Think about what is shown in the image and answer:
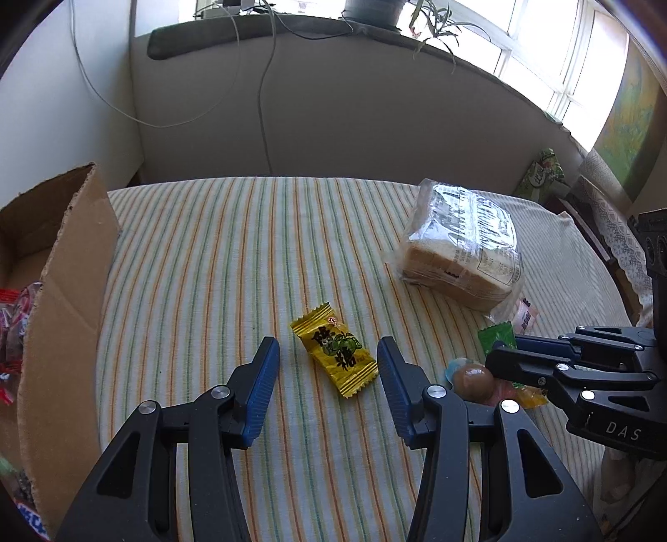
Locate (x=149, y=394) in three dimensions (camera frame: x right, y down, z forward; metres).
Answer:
(-0.090, 0.059, 0.096)

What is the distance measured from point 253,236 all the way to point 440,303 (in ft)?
0.440

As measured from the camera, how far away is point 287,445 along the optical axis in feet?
0.318

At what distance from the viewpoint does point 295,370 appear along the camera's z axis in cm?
12.1

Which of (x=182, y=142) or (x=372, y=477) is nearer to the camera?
(x=372, y=477)

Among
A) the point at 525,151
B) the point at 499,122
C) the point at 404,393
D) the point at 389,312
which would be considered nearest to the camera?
the point at 404,393

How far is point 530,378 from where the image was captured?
0.094 metres

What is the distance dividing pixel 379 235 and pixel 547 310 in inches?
6.93

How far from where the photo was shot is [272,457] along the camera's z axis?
0.092 meters

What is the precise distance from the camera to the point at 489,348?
141mm

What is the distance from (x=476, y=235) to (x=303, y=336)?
12.9cm

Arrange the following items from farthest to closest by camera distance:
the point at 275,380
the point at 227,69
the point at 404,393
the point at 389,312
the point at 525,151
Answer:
1. the point at 525,151
2. the point at 227,69
3. the point at 389,312
4. the point at 275,380
5. the point at 404,393

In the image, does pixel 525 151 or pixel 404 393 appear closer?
pixel 404 393

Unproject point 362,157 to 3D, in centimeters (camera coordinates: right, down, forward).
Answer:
(8.2, -28.6, 56.5)

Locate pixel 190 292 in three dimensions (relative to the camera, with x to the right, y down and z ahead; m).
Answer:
(-0.081, 0.009, 0.135)

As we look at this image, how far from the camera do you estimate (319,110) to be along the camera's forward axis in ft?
1.493

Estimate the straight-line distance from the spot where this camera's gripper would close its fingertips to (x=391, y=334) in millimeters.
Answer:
38

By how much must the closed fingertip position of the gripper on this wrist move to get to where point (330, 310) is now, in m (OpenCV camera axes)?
(0.001, -0.017, 0.003)

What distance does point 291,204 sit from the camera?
0.638 feet

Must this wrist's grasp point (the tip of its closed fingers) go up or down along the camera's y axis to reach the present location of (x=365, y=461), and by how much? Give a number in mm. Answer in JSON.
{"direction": "down", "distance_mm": 51}

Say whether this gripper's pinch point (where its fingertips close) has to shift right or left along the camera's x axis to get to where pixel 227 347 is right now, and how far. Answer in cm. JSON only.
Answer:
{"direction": "left", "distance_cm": 5.2}

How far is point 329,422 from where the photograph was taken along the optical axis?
107 mm

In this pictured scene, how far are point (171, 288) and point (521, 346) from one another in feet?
0.727

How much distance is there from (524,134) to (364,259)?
0.831m

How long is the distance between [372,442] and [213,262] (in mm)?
137

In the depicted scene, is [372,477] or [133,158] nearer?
[372,477]

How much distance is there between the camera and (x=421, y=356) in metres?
0.136
